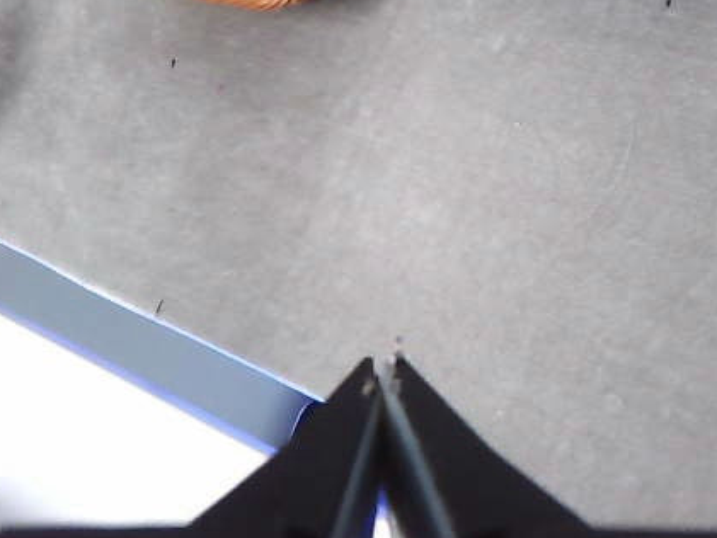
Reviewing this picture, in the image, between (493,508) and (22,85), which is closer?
(493,508)

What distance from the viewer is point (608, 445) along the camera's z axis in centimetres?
35.7

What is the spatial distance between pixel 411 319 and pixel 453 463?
314 mm

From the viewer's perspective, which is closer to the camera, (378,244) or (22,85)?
(378,244)

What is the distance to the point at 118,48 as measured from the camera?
1.717 feet

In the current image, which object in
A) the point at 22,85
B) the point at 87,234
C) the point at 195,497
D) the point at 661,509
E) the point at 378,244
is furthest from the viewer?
the point at 22,85

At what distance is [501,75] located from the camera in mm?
406

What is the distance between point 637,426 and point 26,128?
0.445 metres

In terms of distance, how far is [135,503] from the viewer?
0.468 m

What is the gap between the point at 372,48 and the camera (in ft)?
1.449

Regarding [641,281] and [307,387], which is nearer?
[641,281]

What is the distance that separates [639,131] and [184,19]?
11.86 inches

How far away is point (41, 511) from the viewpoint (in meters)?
0.494

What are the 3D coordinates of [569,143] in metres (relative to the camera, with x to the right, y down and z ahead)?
(0.108, -0.064, 0.386)

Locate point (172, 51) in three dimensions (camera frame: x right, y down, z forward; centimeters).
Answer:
(-12.2, -14.3, 50.4)

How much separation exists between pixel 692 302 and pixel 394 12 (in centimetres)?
22.9

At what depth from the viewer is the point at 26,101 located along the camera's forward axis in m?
0.552

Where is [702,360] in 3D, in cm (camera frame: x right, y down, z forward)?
(15.5, 4.1, 34.6)

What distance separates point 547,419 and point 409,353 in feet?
0.255

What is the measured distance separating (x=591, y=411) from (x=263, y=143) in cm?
24.2

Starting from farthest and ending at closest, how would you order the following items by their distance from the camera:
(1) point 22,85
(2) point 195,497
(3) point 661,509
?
(1) point 22,85 > (2) point 195,497 > (3) point 661,509

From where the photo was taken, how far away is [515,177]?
15.54 inches

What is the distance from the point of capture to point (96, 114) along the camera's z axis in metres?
0.522
